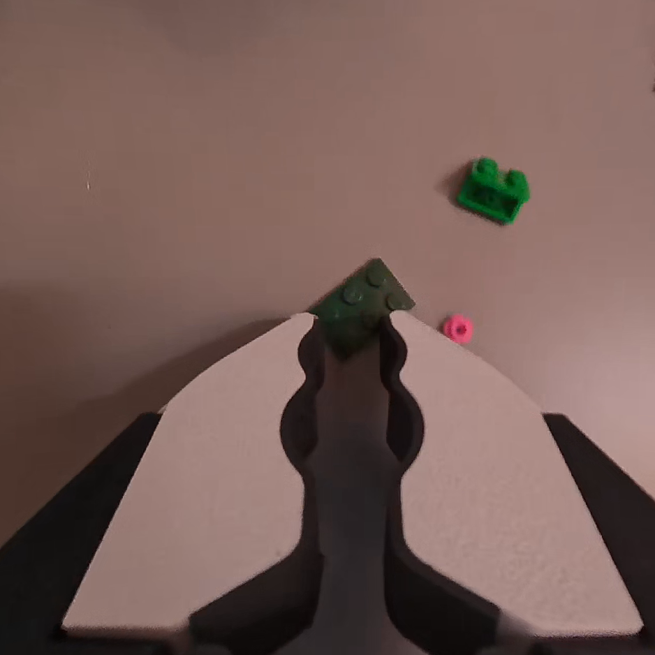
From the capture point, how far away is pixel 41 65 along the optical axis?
0.518ft

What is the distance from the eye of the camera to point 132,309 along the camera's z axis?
0.498 feet

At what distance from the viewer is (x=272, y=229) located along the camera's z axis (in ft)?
0.501

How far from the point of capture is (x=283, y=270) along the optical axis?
0.152m

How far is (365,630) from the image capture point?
0.468ft

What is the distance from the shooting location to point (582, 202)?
15.1 cm

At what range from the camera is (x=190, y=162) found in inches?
6.09

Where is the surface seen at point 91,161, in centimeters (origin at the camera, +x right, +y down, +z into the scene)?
(-6.2, -4.4, 15.5)

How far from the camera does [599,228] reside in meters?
0.150

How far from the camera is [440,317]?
15.0cm
